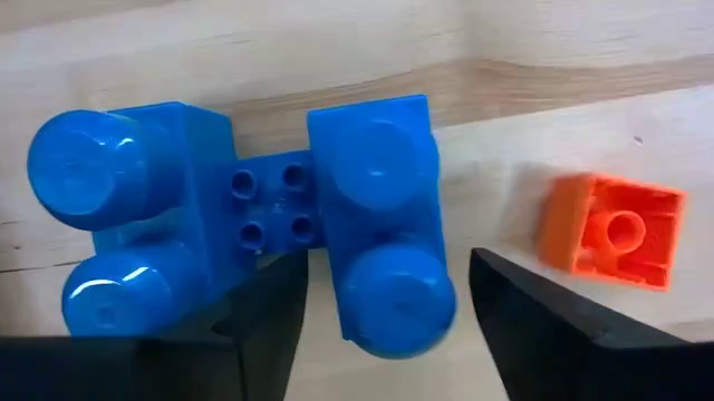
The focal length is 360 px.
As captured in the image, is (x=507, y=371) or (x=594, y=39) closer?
(x=507, y=371)

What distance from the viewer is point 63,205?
0.076 m

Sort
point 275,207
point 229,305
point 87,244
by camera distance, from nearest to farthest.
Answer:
point 229,305, point 275,207, point 87,244

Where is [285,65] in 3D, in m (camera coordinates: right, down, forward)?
(-0.026, -0.049, 0.127)

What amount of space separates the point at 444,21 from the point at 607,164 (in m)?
0.079

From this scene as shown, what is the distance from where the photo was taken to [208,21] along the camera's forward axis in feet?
0.412

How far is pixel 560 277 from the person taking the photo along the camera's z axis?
0.446 ft

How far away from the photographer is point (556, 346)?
6.7 centimetres

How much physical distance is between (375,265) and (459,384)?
0.317ft

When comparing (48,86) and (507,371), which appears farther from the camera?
(48,86)

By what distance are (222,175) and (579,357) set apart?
0.100 m

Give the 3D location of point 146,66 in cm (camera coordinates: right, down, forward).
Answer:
(-7.6, -4.9, 12.8)

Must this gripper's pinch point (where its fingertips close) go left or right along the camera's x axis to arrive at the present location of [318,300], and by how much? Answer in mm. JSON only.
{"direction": "left", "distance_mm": 26}

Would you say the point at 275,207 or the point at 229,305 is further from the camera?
the point at 275,207

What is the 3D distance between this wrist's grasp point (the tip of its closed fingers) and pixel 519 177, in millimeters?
61

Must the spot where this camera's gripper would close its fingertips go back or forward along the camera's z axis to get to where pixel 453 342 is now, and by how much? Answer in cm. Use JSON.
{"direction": "forward", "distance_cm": 3.1}

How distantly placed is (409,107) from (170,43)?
9.4 cm

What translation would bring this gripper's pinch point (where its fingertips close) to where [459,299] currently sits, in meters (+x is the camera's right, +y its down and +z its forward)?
(0.028, 0.017, 0.028)

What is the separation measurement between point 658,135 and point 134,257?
0.562 feet

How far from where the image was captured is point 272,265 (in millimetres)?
90

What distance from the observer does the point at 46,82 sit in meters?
0.128

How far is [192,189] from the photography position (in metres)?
0.094

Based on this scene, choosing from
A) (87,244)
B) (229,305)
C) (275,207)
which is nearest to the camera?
(229,305)

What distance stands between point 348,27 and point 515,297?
0.102 metres

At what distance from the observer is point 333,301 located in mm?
138

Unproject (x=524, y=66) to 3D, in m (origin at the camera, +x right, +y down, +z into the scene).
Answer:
(0.059, -0.049, 0.127)

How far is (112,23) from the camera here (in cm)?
12.6
